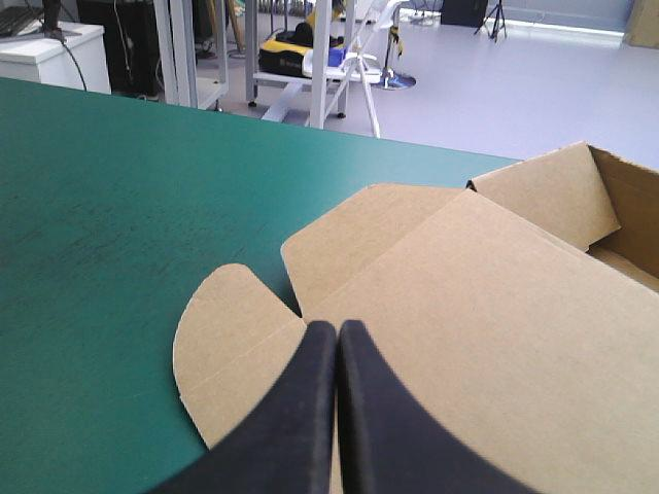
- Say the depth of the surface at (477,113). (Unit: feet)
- Roughly 10.6ft
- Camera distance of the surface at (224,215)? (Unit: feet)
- Roughly 1.8ft
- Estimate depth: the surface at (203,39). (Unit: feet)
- Roughly 12.4ft
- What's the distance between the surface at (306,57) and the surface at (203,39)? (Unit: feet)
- Roughly 3.6ft
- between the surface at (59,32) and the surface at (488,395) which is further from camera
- The surface at (59,32)
